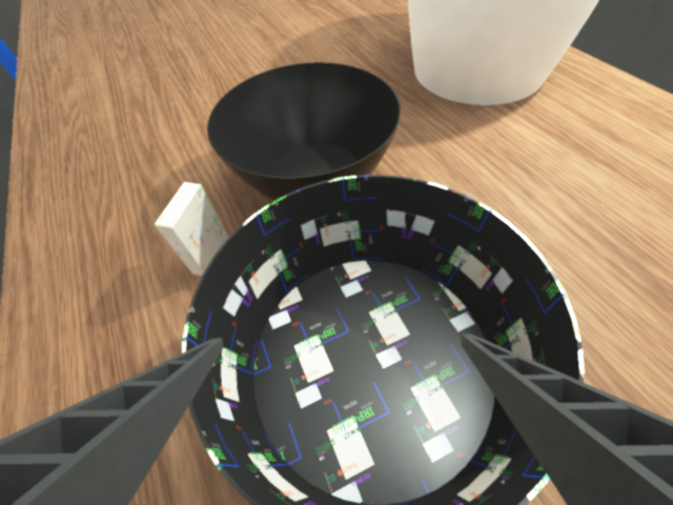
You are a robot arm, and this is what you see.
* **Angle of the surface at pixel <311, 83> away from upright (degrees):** 20°
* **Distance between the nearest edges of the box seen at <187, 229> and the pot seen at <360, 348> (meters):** 0.061 metres
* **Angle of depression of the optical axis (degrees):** 55°
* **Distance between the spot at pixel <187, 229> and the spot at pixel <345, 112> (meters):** 0.209 metres
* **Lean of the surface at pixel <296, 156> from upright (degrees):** 90°
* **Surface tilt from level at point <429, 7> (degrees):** 82°
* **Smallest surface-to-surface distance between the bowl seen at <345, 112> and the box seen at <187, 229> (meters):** 0.026 metres
